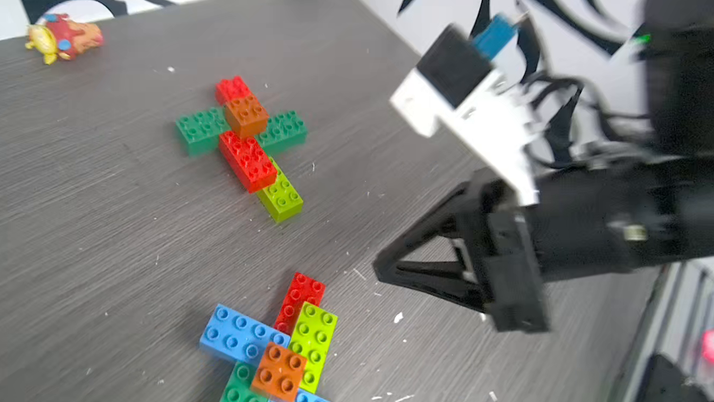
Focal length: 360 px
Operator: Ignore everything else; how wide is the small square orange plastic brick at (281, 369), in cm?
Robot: around 3.3 cm
